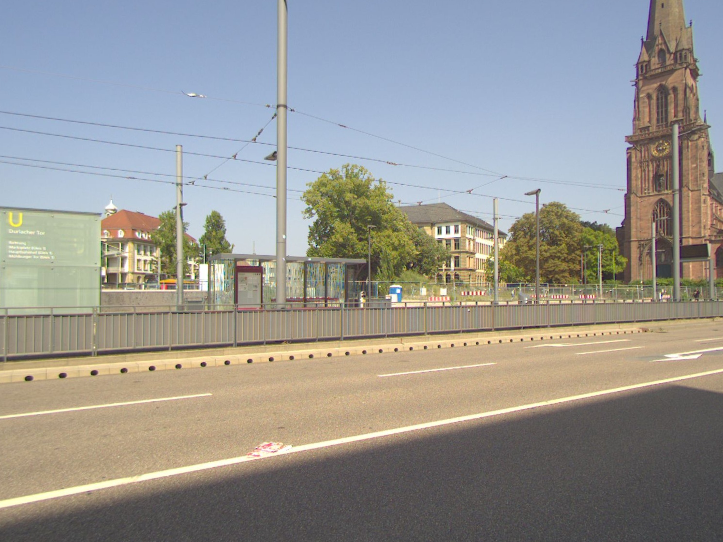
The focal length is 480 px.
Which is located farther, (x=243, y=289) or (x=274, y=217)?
(x=243, y=289)

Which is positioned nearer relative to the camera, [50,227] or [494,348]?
[494,348]

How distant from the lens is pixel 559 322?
692 inches

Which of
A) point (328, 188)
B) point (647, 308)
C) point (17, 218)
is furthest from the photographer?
point (328, 188)

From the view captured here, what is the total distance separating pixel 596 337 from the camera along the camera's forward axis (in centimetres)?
1490

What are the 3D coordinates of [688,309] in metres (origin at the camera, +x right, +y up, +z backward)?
(15.52, -1.78, -23.31)

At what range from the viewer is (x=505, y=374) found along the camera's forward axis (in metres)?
8.16

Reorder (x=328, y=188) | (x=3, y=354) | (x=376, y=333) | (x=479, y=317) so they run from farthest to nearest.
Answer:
(x=328, y=188) → (x=479, y=317) → (x=376, y=333) → (x=3, y=354)

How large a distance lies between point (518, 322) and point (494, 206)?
16652 mm

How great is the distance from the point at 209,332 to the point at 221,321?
1.16ft

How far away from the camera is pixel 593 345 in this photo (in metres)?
12.4

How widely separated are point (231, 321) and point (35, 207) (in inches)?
477

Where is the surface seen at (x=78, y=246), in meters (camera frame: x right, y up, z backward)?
(-11.23, 0.93, -18.42)

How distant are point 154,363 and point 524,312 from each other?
39.8 ft

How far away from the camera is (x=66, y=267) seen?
18.2 meters

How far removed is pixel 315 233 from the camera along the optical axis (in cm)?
7649

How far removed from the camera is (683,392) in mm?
6826

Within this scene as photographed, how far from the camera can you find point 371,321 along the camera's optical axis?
42.2 ft

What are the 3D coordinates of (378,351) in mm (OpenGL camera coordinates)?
(409, -1848, -11406)

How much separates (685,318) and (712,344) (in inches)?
462

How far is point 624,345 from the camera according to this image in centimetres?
1257

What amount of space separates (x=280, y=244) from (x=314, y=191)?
204ft
